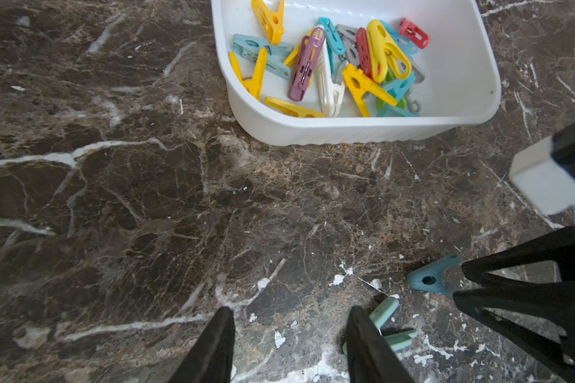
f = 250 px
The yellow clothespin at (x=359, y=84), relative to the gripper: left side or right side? Right.
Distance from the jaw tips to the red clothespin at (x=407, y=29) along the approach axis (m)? Approximately 0.240 m.
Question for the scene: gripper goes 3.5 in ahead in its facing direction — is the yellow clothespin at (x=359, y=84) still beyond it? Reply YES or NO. YES.
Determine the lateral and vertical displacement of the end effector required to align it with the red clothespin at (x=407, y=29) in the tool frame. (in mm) Right: 127 mm / up: 107 mm.
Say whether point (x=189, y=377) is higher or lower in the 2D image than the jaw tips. Lower.
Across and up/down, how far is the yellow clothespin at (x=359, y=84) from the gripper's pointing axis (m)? Right: 0.065 m / up: 0.063 m.
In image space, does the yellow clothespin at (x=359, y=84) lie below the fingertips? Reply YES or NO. NO.
